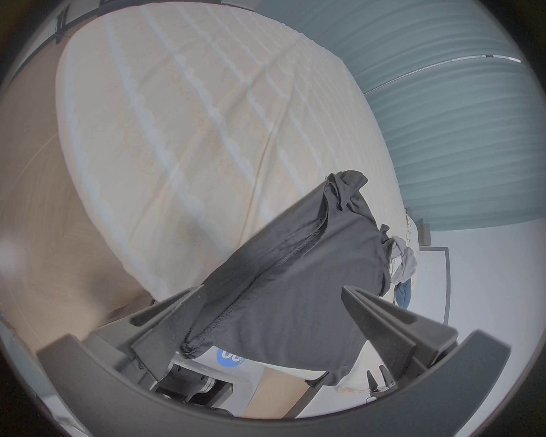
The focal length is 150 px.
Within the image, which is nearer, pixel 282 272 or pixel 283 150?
pixel 282 272

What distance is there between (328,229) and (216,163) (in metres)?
0.200

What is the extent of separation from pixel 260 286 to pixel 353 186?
256 millimetres

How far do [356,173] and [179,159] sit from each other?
1.001 ft

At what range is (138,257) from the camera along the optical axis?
0.098m

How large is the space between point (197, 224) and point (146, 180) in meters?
0.063

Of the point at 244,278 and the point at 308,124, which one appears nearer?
the point at 244,278

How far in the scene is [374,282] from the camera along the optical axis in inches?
15.65

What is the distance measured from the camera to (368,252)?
14.38 inches

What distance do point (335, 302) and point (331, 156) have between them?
0.969 ft

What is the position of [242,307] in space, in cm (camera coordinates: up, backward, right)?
(-9.7, -14.3, -3.2)

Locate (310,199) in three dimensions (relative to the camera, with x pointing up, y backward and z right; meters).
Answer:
(0.029, -0.220, 0.059)

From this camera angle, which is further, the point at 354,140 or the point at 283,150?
the point at 354,140

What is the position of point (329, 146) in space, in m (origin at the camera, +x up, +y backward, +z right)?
(0.154, -0.286, 0.122)

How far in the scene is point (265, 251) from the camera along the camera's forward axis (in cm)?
16.6

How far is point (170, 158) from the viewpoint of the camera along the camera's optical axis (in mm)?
116

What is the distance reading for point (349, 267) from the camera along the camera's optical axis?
0.286 meters

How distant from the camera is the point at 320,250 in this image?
22.5cm

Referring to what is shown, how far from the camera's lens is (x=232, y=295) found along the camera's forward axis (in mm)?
139

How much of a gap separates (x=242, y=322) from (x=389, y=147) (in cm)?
171.5

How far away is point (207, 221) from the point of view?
13.5 centimetres

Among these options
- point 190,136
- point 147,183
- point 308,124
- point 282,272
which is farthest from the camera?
point 308,124

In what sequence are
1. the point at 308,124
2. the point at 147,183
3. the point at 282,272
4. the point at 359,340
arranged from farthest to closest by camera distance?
the point at 359,340 > the point at 308,124 > the point at 282,272 > the point at 147,183
